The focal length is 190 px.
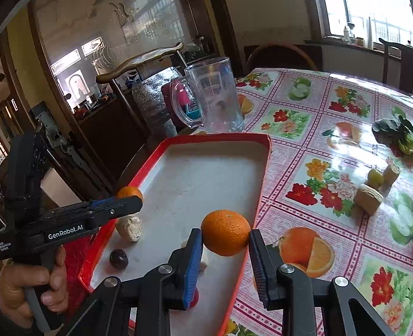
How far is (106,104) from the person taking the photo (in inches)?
39.22

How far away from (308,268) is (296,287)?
4.78 inches

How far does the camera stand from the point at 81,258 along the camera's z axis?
1.518 feet

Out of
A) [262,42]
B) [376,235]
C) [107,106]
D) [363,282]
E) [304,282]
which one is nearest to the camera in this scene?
[304,282]

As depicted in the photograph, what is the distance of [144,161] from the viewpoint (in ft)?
1.503

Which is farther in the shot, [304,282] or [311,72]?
[311,72]

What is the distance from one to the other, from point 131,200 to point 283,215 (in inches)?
6.80

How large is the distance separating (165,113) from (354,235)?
0.752 metres

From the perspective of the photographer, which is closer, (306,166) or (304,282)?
(304,282)

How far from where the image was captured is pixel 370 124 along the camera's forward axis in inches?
9.77

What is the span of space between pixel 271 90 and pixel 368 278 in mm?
422

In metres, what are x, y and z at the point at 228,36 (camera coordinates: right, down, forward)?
(0.164, -1.254, 1.421)

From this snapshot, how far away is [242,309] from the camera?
5.26 inches

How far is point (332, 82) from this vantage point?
13.20 inches

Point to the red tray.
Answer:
(251,217)

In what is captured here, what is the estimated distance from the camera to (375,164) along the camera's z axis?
0.646 ft

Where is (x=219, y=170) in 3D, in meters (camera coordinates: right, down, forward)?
(0.020, 0.004, 0.286)

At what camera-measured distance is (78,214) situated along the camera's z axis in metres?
0.122
